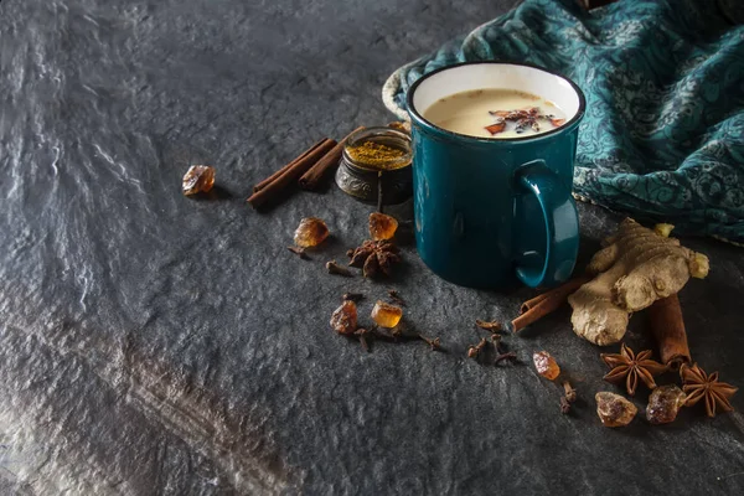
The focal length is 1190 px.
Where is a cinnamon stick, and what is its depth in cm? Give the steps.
Pixel: (289, 174)
Edge pixels: (251, 205), (334, 140)
Apparent span = √((334 − 251)² + (205 − 140)²) = 105 px
Real span ≈ 5.9 cm
Distance from the camera = focal length × real span ÷ apparent span = 1190 × 5.9 ÷ 105 = 66.9 cm
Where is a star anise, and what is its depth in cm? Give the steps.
Pixel: (633, 368)
Edge pixels: (602, 358), (665, 371)
Apparent span = √((665 − 602)² + (371 − 358)²) = 64 px
Real span ≈ 2.9 cm
Distance from the camera = focal length × real span ÷ apparent span = 1190 × 2.9 ÷ 64 = 53.9 cm
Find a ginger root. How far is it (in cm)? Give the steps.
Pixel: (630, 279)
Edge pixels: (573, 326), (678, 241)
Apparent span = √((678 − 573)² + (326 − 241)²) = 135 px
Real span ≈ 6.4 cm
Distance from the camera = focal length × real span ÷ apparent span = 1190 × 6.4 ÷ 135 = 56.4 cm
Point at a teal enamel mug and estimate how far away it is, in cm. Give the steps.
Pixel: (496, 184)
Edge pixels: (484, 62), (504, 288)
Apparent span = √((504 − 484)² + (288 − 62)²) = 227 px
Real span ≈ 10.5 cm
Distance from the camera = focal length × real span ÷ apparent span = 1190 × 10.5 ÷ 227 = 55.0 cm
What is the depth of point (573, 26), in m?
0.78
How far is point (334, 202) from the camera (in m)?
0.65
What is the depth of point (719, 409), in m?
0.53
